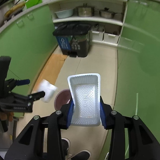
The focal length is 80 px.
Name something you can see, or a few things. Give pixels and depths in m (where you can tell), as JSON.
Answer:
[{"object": "cup", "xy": [48, 91]}, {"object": "bin", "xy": [62, 97], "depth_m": 0.578}, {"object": "white plastic food tray", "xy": [85, 97], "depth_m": 0.126}]

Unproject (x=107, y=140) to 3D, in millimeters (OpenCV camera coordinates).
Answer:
(208, 488, 435)

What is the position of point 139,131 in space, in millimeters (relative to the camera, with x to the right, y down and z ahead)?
(52, 47, 40)

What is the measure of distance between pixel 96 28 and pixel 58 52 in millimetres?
656

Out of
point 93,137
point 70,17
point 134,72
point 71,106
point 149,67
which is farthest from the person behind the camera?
point 70,17

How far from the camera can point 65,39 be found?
0.722m

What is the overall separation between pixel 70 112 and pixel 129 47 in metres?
0.569

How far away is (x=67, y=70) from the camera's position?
87.2cm

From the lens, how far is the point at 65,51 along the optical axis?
0.938 m

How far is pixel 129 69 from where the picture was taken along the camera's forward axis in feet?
1.350

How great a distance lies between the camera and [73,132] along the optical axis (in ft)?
1.821

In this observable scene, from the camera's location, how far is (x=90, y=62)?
89.1 cm

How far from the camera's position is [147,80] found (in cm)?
19.9

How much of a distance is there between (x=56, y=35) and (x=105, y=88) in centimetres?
76.8

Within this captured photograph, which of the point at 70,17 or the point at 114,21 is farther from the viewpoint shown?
the point at 70,17

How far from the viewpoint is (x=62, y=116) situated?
7.6cm

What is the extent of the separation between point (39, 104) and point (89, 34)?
0.950m

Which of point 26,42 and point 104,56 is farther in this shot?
point 104,56
